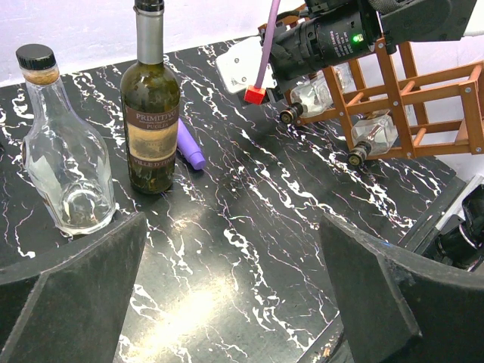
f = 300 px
jaw tip to the wine bottle near <150, 90> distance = 0.255 m
the black cap near <35, 57> horizontal side vs hand = Left
estimated depth of the black cap near <35, 57> = 0.251 m
